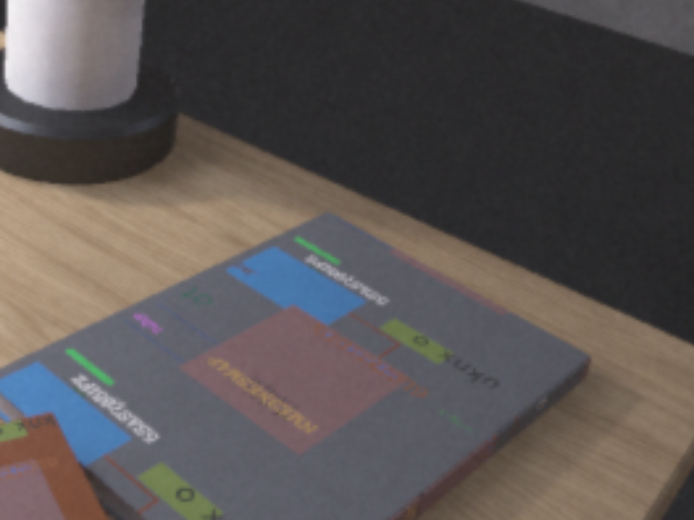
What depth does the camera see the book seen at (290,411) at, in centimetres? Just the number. 48.5
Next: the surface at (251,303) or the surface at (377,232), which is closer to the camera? surface at (251,303)
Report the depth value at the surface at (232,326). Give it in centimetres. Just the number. 52.6
